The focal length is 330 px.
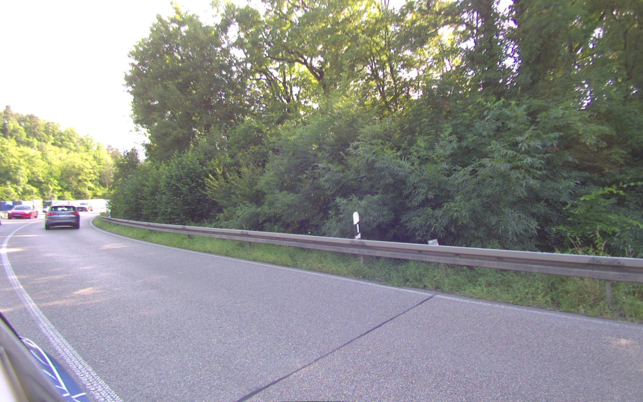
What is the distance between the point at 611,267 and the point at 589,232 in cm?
317

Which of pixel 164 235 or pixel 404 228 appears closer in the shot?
pixel 404 228

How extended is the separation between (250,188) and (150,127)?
19.9 metres

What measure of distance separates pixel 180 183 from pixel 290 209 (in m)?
10.2

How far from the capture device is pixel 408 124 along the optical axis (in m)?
11.1

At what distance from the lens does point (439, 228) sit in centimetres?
666

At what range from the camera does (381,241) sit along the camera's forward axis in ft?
26.9

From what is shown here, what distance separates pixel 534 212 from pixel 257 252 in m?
6.92

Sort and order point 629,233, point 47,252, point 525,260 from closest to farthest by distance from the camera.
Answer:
point 525,260, point 629,233, point 47,252

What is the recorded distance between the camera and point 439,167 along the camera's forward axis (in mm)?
7130

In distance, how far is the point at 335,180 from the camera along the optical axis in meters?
9.39

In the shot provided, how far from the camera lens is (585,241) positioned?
7403 millimetres

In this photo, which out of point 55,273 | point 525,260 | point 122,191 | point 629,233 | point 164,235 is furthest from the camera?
point 122,191

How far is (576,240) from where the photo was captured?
709cm

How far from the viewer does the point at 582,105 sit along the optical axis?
25.4ft

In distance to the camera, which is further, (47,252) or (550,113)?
(47,252)

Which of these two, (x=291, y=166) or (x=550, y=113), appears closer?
(x=550, y=113)

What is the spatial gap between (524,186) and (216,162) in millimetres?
15572

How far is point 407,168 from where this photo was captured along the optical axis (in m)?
7.13

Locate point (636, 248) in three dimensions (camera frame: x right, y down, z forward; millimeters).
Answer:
(5984, 877, 6243)

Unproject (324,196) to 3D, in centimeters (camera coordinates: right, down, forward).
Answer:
(27, -12, 1170)

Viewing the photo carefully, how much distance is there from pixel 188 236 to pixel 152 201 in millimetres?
9294

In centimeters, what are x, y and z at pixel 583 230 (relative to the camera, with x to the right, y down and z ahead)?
(531, 59, 666)
